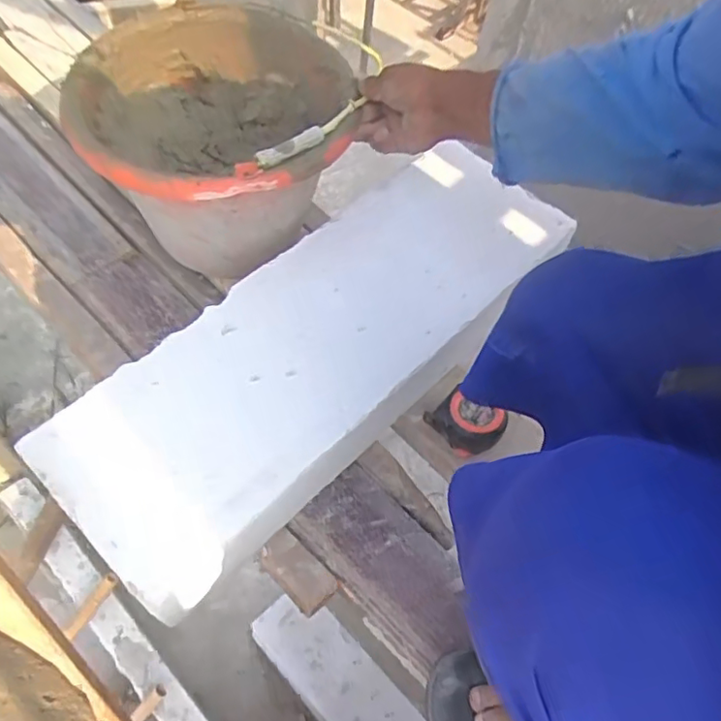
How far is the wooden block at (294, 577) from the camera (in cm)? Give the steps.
Opposite edges: (267, 542), (327, 603)
Actual size: about 8.3 cm
Apparent size = sqrt((327 - 267)^2 + (603 - 542)^2) = 86 px
Focal length: about 600 px
Depth = focal length * actual size / apparent size = 600 * 8.3 / 86 = 57.9 cm
